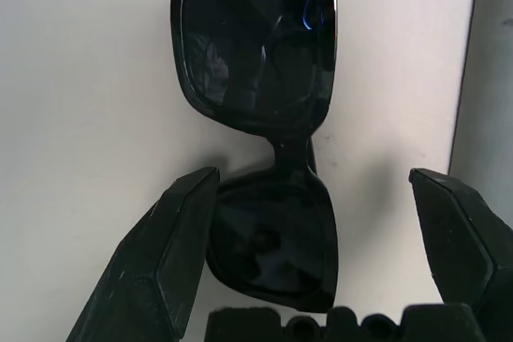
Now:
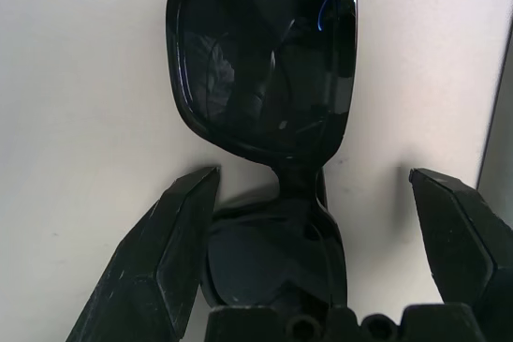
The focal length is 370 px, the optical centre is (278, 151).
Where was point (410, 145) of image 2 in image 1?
[389, 121]
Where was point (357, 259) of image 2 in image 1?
[347, 228]
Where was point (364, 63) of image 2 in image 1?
[345, 49]
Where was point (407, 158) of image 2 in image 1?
[388, 136]
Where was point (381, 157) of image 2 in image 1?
[364, 134]
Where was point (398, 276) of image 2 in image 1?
[384, 243]
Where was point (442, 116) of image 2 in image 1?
[416, 94]
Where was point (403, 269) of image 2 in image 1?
[388, 236]
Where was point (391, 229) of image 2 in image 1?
[376, 199]
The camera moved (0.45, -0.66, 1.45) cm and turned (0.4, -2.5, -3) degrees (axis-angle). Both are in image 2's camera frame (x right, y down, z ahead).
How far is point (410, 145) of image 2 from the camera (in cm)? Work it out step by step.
Match in image 1: (389, 121)
Lens distortion: small
Corrected for the turn = (389, 121) rotated by (-0.4, 2.5, 3) degrees = (408, 130)
Disparity in y = 130 − 145 = -15 px
Pixels from centre = 130 − 151 = -21 px
Depth = (focal length × move down − pixels from centre × move ahead) / disparity = (370 × (-0.66) − (-21) × 1.45) / (-15) = (-244.2 − (-30.45)) / (-15) = -213.75 / (-15) = 14.2 cm
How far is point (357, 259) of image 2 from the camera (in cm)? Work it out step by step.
Match in image 1: (347, 228)
Lens distortion: small
Corrected for the turn = (347, 228) rotated by (-0.4, 2.5, 3) degrees = (360, 235)
Disparity in y = 235 − 259 = -24 px
Pixels from centre = 235 − 151 = 84 px
Depth = (focal length × move down − pixels from centre × move ahead) / disparity = (370 × (-0.66) − 84 × 1.45) / (-24) = (-244.2 − 121.8) / (-24) = -366 / (-24) = 15.2 cm
